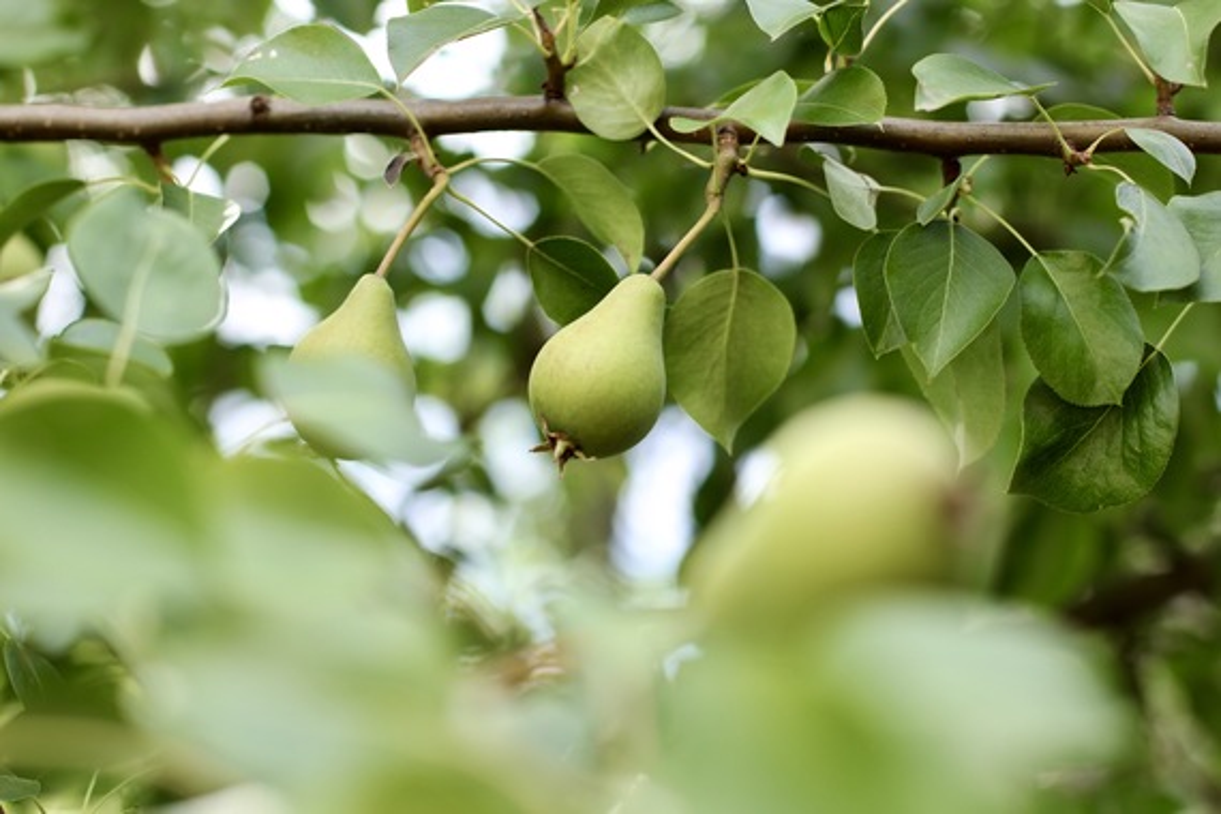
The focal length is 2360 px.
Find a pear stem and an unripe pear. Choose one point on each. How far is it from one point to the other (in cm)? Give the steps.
Pear stem: at (712, 198), depth ≈ 85.4 cm
Unripe pear: at (832, 515), depth ≈ 50.8 cm
Gap across the image ≈ 9.9 cm
Depth gap = 85.4 − 50.8 = 34.6 cm
Distance = √(gap across the image² + depth gap²) = √(9.9² + 34.6²) = 36.0 cm
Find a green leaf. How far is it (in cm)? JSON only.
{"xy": [352, 410], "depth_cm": 53.5}
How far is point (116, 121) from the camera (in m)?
0.942
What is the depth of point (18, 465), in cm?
47.2
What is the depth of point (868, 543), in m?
0.506
